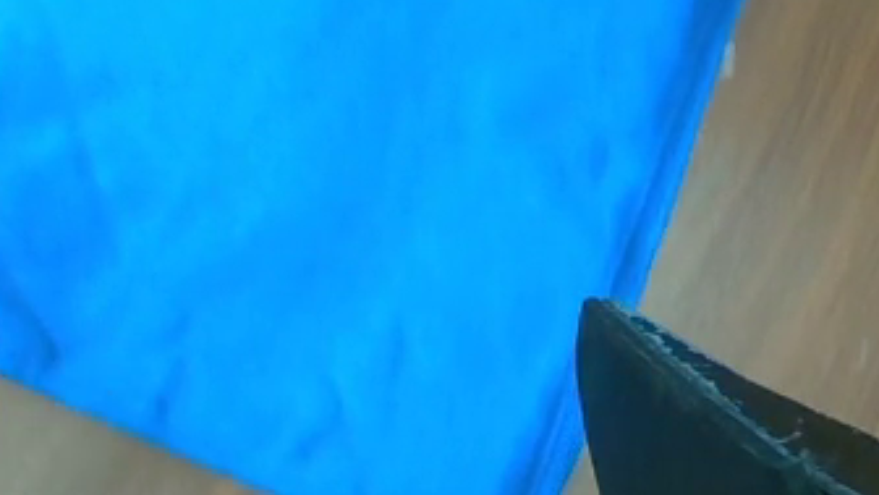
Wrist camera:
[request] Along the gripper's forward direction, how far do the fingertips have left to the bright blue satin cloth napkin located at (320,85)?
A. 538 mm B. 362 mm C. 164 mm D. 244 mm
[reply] C
